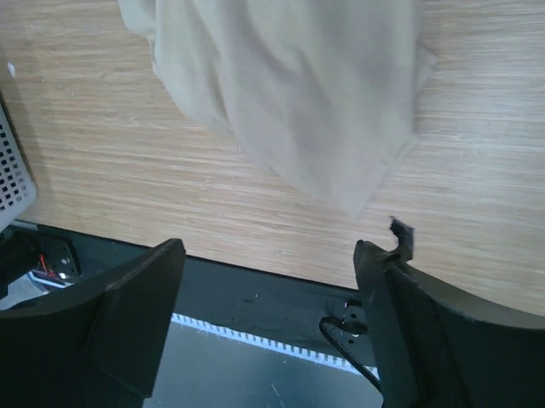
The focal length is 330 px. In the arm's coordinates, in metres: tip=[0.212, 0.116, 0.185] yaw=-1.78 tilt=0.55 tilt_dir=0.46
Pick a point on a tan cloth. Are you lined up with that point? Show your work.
Tan cloth: pixel (312, 81)
Going straight down, the gripper lands at: (340, 145)
Offset right in the picture ≈ -0.027 m
Offset up in the picture ≈ 0.053 m
Picture right, in the arm's axes = (cos(yaw), sin(yaw)) = (cos(-1.78), sin(-1.78)) = (-0.208, -0.978)
Picture up, in the arm's axes = (-sin(yaw), cos(yaw)) = (0.978, -0.208)
Move = offset right × picture right + offset up × picture up = -0.027 × (-0.208, -0.978) + 0.053 × (0.978, -0.208) = (0.057, 0.015) m
Goal = tip + move = (0.212, 0.116) + (0.057, 0.015) = (0.269, 0.131) m
Distance to move = √(0.057² + 0.015²) = 0.059 m
Lined up (within 0.02 m)? 0.059 ≥ 0.02, so no
